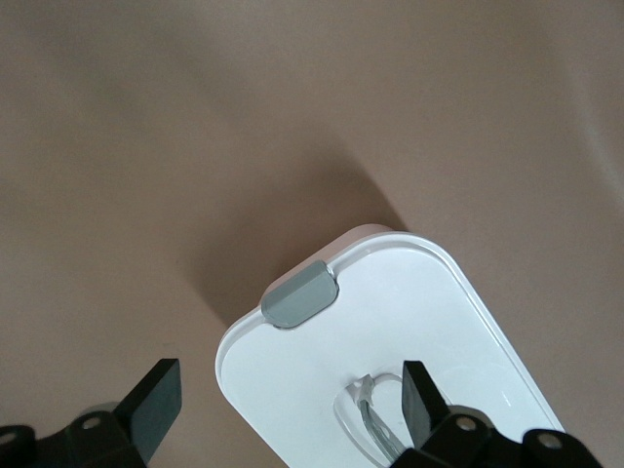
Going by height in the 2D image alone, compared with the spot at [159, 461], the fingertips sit higher.
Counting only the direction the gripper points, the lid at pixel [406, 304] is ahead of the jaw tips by 143 millimeters.
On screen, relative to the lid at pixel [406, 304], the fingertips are lower.
